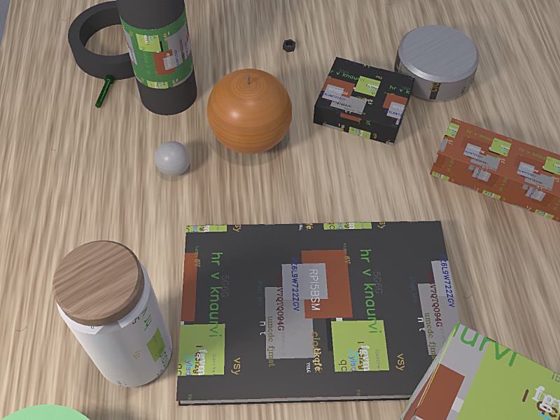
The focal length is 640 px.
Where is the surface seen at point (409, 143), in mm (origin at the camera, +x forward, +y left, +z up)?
(648, -132, 67)

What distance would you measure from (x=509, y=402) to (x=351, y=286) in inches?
8.51

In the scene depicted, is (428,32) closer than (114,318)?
No

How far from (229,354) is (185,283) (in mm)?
74

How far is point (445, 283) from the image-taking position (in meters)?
0.547

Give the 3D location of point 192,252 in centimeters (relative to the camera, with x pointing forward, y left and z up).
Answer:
(56.1, 7.7, -3.7)

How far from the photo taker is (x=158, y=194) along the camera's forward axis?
2.005ft

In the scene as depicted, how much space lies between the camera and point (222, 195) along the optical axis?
612 mm

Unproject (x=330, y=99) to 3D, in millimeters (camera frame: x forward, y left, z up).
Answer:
(642, -51, 111)

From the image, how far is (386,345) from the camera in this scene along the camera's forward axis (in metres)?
0.517

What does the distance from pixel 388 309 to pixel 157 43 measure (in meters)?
0.314

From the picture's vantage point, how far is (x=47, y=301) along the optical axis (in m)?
0.551

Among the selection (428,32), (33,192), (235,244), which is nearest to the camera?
(235,244)

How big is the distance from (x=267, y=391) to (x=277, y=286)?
0.296ft

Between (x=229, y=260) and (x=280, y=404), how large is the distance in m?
0.129

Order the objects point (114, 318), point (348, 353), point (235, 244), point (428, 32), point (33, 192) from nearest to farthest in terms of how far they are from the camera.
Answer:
point (114, 318), point (348, 353), point (235, 244), point (33, 192), point (428, 32)

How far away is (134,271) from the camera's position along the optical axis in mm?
413

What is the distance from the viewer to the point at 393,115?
24.82 inches

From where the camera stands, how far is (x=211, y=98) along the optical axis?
23.67 inches

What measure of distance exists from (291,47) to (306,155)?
5.75 inches

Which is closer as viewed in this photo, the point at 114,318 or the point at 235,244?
the point at 114,318

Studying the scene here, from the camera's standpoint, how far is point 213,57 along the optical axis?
71.1 cm
